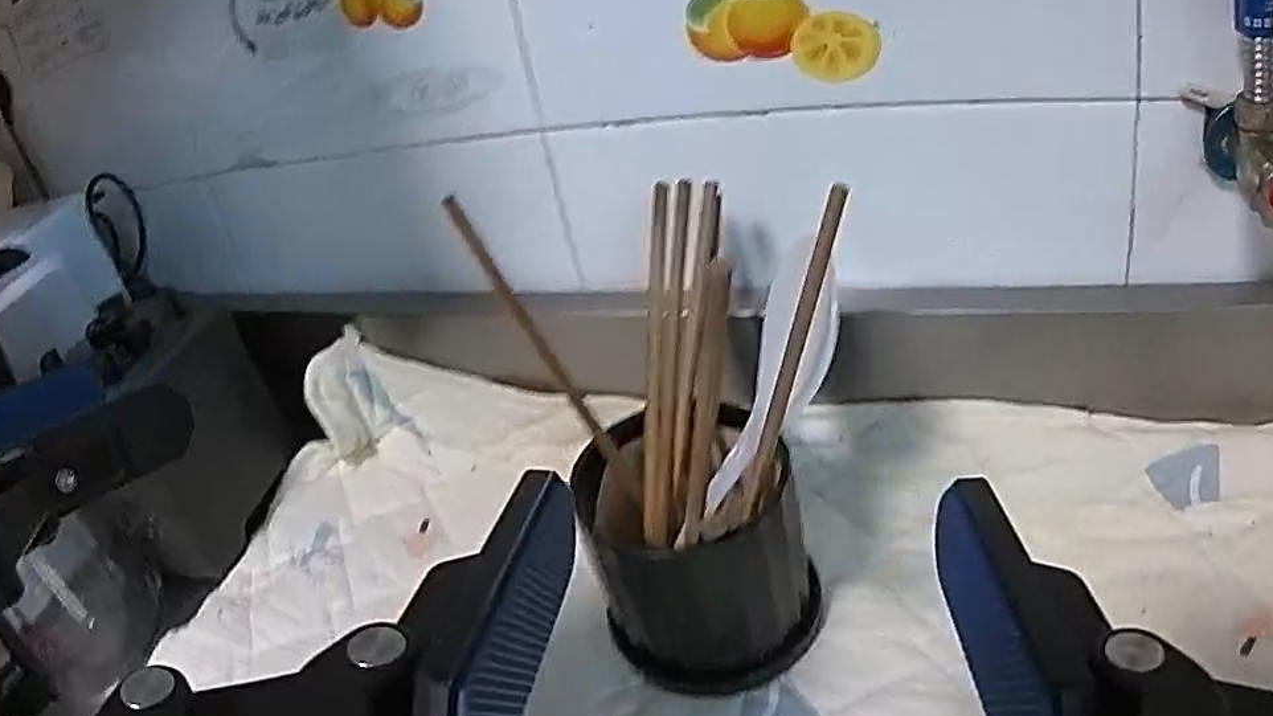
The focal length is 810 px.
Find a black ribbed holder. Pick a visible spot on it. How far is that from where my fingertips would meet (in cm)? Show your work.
Where the fingertips would meet: pixel (756, 496), depth ~ 12.9 cm
Black ribbed holder: pixel (720, 616), depth ~ 34.1 cm
Forward = object depth - fingertip depth = 34.1 - 12.9 = 21.2 cm
Right of the fingertips ~ -1.4 cm
Down from the fingertips ~ 11.7 cm
Straight-line distance = sqrt(forward**2 + right**2 + down**2) = sqrt(21.2**2 + (-1.4)**2 + 11.7**2) = 24.3 cm
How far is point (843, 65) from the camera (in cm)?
40.6
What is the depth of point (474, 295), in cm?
53.5
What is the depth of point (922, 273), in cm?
45.8
